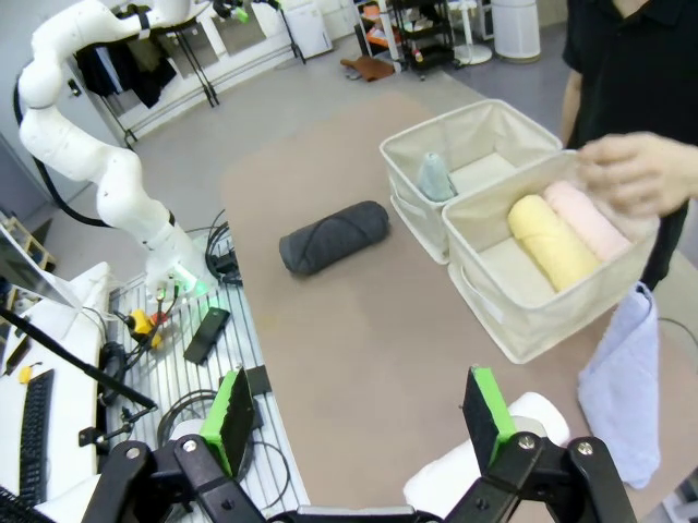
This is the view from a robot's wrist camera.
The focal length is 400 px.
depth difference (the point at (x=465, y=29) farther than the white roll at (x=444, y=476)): 231 cm
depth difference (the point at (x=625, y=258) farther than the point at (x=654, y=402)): 9 cm
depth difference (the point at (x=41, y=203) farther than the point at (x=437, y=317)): 303 cm
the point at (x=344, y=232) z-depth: 71 cm
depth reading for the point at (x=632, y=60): 46 cm
